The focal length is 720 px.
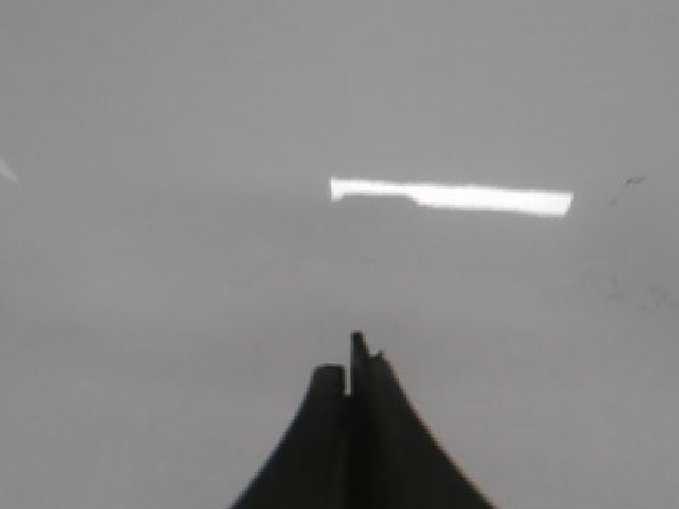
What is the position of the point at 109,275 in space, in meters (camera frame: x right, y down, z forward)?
(-0.116, 0.010, 0.369)

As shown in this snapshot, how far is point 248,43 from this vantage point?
1.157 ft

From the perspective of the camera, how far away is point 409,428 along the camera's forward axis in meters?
0.092

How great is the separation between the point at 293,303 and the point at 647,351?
0.567 ft

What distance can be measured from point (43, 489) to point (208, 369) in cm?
10.6

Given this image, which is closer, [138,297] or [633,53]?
[633,53]

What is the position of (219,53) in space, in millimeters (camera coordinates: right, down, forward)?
(-59, -99, 354)

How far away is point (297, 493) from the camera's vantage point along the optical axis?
7.8 centimetres

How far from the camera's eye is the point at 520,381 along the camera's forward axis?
1.180ft

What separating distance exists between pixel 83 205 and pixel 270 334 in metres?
0.114

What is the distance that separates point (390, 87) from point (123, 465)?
233 mm

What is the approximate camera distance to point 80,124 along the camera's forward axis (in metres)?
0.362

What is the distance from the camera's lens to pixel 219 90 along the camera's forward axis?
1.167 feet

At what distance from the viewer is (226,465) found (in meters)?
0.374

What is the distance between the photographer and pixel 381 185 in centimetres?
35.5

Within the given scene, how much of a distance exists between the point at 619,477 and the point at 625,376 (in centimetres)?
4.9

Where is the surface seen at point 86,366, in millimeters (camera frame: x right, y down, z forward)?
(-128, 57, 374)

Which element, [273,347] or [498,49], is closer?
[498,49]

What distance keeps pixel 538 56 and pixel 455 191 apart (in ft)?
0.245

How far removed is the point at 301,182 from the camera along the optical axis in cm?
35.7

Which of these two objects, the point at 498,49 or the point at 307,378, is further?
the point at 307,378
